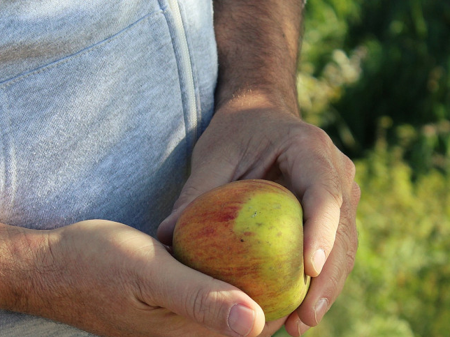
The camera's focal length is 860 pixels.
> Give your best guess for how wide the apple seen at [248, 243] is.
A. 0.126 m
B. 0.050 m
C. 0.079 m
C
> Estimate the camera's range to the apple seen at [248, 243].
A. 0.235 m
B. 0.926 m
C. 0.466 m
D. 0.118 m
C
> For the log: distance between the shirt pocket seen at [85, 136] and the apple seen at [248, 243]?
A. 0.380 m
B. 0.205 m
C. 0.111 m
C
